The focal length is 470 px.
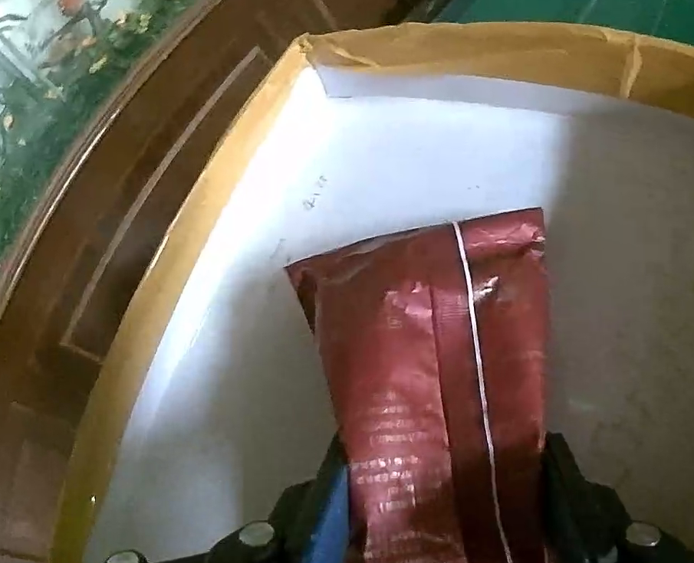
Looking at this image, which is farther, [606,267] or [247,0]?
[247,0]

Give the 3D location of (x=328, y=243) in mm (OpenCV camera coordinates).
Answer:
(-8, -16, 199)

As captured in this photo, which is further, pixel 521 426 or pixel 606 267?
pixel 606 267

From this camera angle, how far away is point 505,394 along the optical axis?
104 mm

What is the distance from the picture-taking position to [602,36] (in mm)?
144

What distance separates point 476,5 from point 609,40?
15.8 cm

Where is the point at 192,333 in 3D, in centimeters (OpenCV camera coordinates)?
(-7.3, 2.3, 21.4)

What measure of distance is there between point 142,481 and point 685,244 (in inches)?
9.72

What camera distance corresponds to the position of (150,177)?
810mm

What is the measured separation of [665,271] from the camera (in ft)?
0.43

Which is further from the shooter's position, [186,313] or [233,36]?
[233,36]

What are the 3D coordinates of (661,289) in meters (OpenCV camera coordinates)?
(0.101, 0.001, 0.130)

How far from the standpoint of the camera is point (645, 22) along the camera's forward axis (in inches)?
7.79

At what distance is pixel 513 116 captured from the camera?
0.19 metres

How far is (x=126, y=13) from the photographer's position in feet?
2.34

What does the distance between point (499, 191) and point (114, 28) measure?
2.786 ft

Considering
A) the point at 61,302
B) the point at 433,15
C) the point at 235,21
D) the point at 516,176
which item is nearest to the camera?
the point at 516,176

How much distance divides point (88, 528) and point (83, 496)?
20 mm

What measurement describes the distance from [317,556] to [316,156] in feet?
0.62

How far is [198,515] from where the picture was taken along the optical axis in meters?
0.17

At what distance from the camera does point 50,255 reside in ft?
2.28

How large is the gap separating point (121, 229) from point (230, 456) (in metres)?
0.73

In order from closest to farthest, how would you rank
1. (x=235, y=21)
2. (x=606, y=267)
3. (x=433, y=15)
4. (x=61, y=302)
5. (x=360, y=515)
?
(x=360, y=515)
(x=606, y=267)
(x=433, y=15)
(x=61, y=302)
(x=235, y=21)
